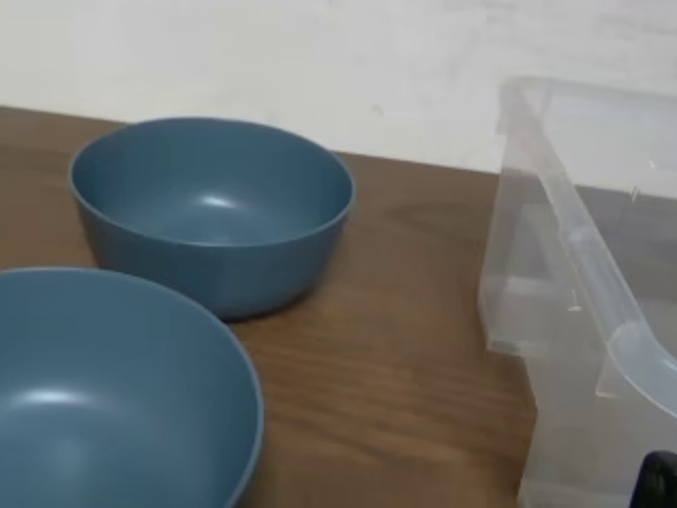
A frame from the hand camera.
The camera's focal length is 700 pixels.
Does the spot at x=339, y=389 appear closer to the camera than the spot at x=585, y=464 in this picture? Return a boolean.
false
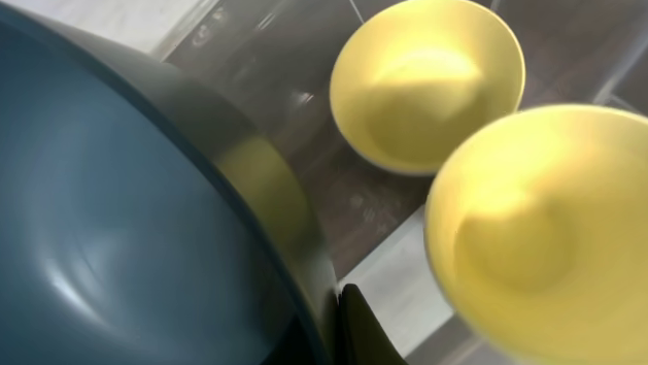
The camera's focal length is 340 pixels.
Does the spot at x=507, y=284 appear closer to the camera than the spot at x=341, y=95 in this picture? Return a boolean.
true
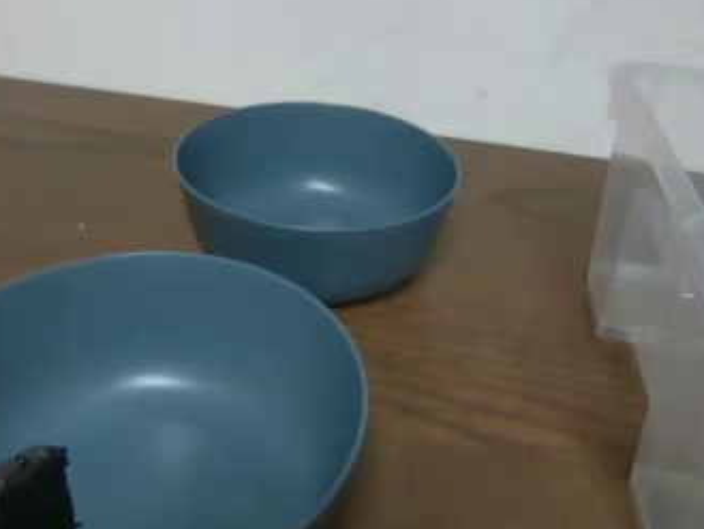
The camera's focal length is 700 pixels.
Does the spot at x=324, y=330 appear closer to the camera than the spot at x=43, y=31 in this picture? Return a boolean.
true
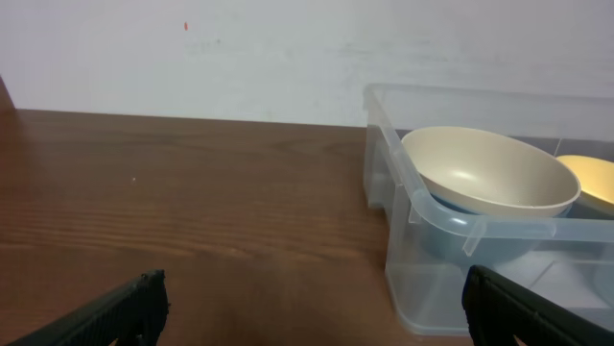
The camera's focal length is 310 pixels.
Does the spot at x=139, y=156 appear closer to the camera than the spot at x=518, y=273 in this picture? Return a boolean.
false
